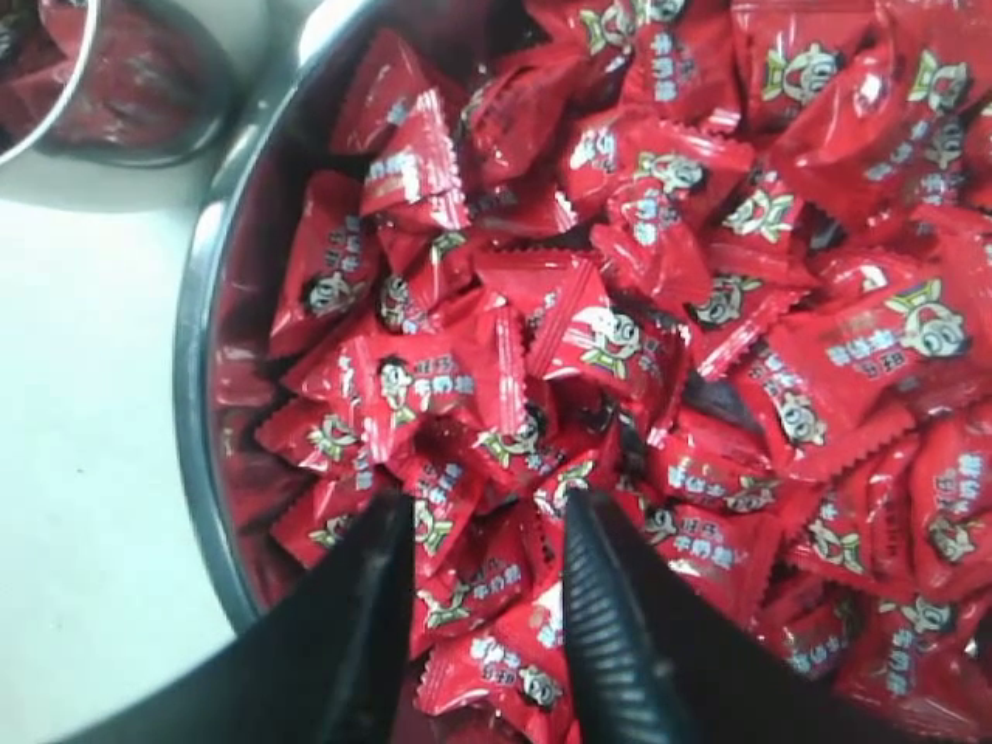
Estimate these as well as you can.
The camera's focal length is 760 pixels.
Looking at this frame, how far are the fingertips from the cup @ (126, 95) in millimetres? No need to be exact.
101 millimeters
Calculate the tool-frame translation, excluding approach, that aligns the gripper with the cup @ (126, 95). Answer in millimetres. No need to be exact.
left 64 millimeters and up 65 millimeters
